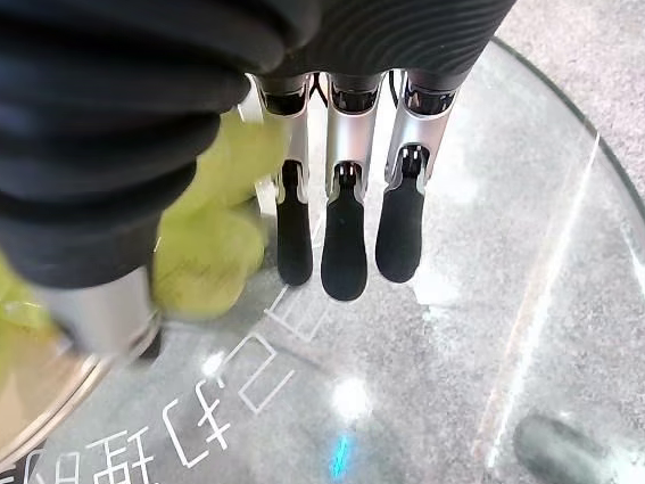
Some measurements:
Looking from the camera, how much further away is pixel (535, 393) than pixel (270, 123)? Give it in cm.
33.6cm.
In this image, is pixel (167, 456) over 100cm away from the camera?
Nope.
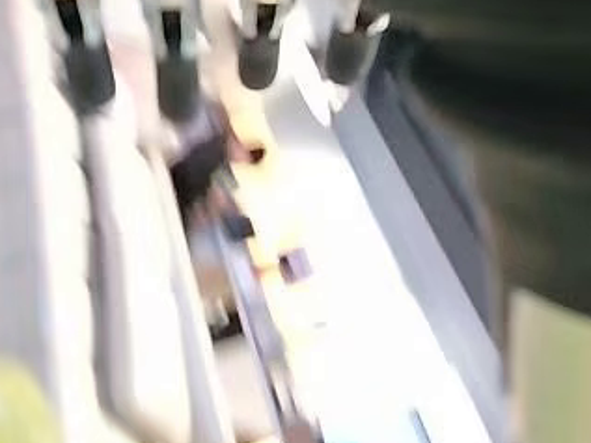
Looking from the camera, how much further away is pixel (213, 2) than pixel (435, 112)? Give it in cm.
9.5cm.
In this image, is pixel (569, 382) over 3cm away from the camera?
Yep.
